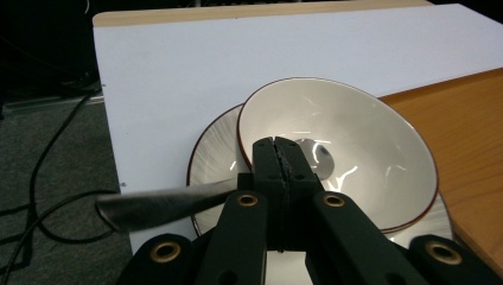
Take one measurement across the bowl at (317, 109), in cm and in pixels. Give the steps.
Real size ≈ 11.6 cm
Edges: (247, 100), (436, 192)
Size in the image = √((436 - 247)² + (192 - 100)²) = 210 px
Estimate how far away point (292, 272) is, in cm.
15.2
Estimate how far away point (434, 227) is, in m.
0.174
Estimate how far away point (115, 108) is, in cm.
24.8
